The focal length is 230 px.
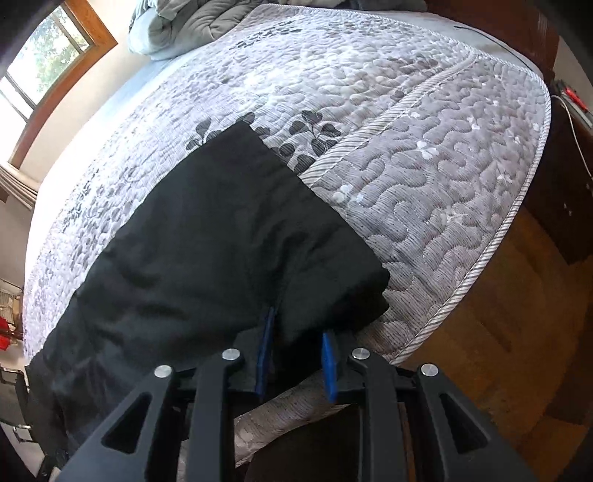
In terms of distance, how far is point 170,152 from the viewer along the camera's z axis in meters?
0.233

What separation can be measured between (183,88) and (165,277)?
0.428 meters

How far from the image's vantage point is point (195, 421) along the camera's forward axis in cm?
4.3

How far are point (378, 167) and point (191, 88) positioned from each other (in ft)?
1.293

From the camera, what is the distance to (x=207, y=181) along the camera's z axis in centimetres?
15.7

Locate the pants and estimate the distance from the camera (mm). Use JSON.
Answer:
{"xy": [230, 244], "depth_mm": 136}

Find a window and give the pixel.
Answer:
[47, 63]

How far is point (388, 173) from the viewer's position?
0.156 meters

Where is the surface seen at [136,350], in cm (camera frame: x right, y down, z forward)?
(-11.7, 7.2, 12.4)

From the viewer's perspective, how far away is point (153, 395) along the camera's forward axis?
0.164 ft

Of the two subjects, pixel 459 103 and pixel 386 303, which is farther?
pixel 459 103

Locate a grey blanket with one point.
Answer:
(192,21)

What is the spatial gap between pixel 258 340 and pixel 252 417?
7.4cm

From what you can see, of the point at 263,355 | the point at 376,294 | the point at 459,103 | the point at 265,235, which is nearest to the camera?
the point at 263,355

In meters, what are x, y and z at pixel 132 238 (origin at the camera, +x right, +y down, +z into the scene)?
(-0.140, -0.011, 0.158)

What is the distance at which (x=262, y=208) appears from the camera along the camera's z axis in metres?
0.141

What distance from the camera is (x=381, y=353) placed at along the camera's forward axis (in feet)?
0.398

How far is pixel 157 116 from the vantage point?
320 millimetres

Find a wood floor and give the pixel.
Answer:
(519, 334)

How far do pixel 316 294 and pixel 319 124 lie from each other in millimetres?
158

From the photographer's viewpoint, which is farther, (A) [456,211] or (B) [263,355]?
(A) [456,211]
